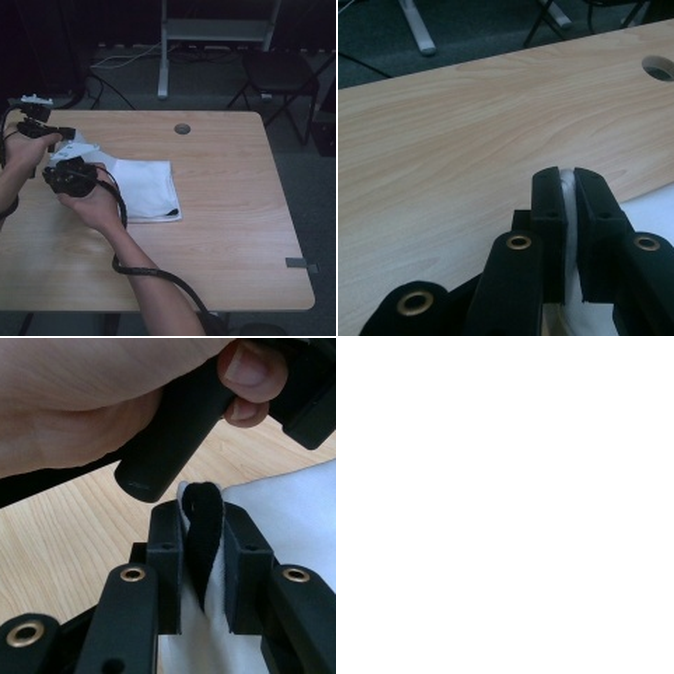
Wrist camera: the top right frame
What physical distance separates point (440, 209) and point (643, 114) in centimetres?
22.8

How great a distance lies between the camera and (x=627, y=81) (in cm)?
34.0

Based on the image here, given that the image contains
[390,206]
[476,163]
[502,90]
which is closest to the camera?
[390,206]

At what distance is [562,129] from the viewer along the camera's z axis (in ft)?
0.97

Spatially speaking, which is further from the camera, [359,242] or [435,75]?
[435,75]

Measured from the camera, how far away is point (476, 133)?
28.7cm

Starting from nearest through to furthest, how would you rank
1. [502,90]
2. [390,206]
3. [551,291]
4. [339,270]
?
[551,291], [339,270], [390,206], [502,90]

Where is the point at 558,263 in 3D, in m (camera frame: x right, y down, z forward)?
(0.014, 0.025, 0.077)

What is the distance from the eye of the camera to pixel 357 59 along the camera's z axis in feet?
4.61

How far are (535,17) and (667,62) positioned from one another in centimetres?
148.0

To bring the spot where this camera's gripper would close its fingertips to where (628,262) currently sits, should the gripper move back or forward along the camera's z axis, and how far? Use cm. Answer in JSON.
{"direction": "back", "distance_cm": 5.0}

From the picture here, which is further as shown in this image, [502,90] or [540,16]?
[540,16]

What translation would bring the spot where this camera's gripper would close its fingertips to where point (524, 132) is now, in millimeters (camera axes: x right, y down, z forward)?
(-2, -42, 178)

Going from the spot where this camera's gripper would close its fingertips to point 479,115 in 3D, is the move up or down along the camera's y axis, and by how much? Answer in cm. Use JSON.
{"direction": "up", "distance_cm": 5.9}

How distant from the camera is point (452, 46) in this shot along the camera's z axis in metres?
1.49

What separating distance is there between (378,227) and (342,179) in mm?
54

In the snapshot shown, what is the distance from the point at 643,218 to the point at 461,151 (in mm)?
165

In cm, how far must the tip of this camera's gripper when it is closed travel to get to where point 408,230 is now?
15.7

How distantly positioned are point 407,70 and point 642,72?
123.5 centimetres

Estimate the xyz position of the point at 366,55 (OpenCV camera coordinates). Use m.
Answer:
(-0.622, -0.508, 1.428)

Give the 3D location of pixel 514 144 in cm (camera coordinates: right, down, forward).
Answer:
(0.9, -2.1, 28.2)

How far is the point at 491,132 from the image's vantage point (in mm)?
289

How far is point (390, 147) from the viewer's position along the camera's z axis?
274mm

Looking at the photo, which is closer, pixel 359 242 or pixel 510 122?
pixel 359 242

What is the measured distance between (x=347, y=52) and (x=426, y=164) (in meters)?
1.42

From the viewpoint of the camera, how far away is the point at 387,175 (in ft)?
0.85

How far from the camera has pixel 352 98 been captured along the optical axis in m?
0.30
